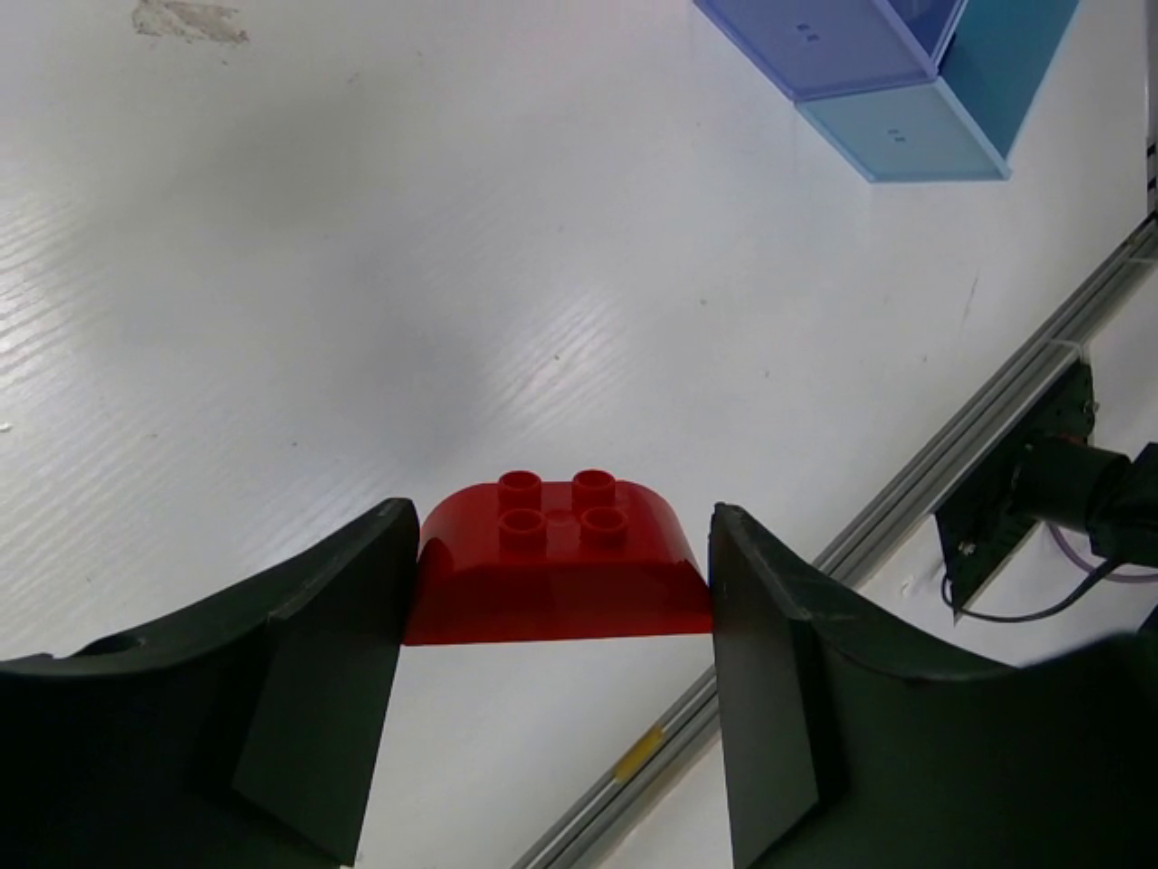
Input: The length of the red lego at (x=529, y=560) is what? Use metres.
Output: 0.053 metres.
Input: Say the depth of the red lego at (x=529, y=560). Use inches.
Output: 5.2 inches.
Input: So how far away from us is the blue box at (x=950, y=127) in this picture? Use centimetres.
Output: 30.4 centimetres.
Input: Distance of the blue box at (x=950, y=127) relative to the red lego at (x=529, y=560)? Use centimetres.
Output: 28.9 centimetres.
